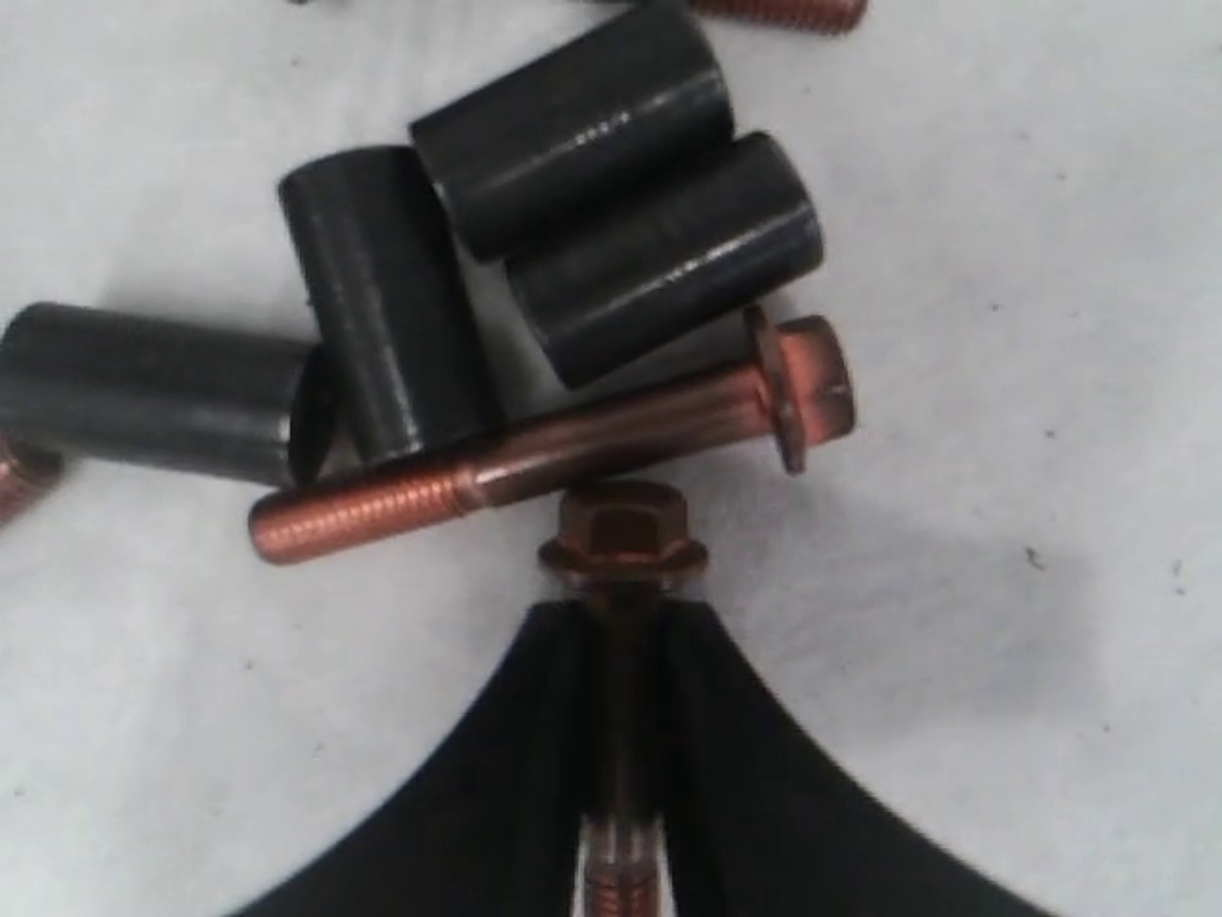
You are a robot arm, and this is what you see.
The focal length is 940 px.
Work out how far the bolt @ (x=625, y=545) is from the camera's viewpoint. It's 0.107 meters away.
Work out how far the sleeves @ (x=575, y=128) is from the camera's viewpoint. It's 0.104 meters away.
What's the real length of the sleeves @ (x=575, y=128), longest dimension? 0.034 meters, roughly.
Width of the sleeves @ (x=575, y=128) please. Around 0.017 meters, I'd say.
